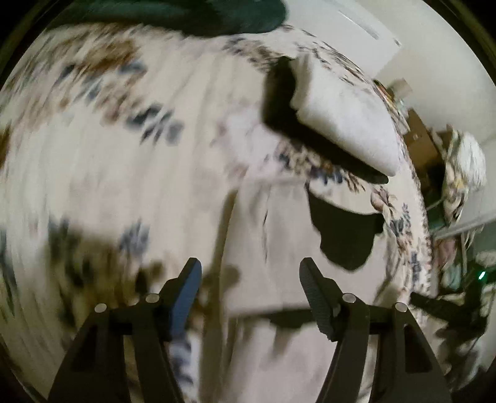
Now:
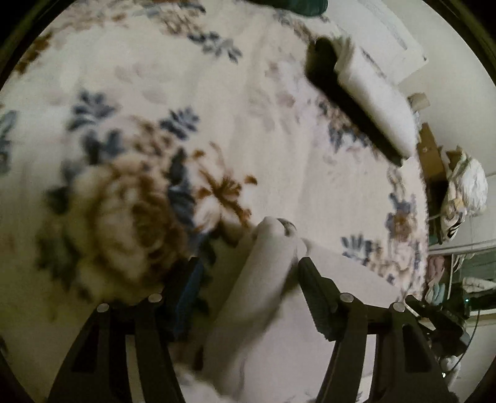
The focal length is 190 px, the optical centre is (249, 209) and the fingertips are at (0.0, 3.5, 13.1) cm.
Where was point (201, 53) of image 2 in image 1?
[141, 141]
